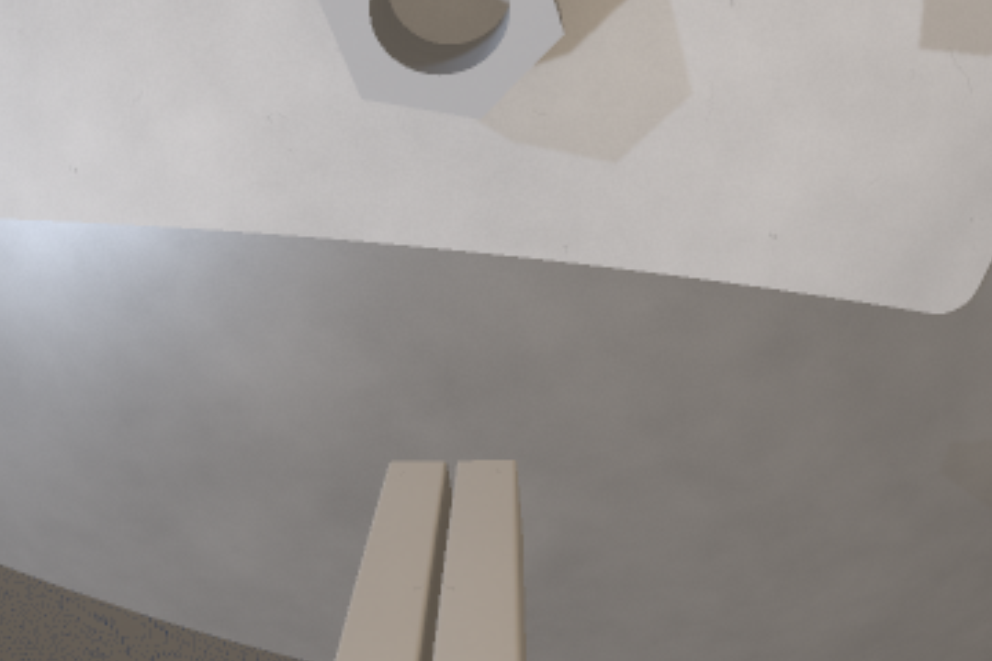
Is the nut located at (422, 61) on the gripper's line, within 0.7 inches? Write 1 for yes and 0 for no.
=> 0
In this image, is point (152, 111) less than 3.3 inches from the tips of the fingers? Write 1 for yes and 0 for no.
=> 0
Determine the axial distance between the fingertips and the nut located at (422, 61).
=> Roughly 8.2 centimetres.
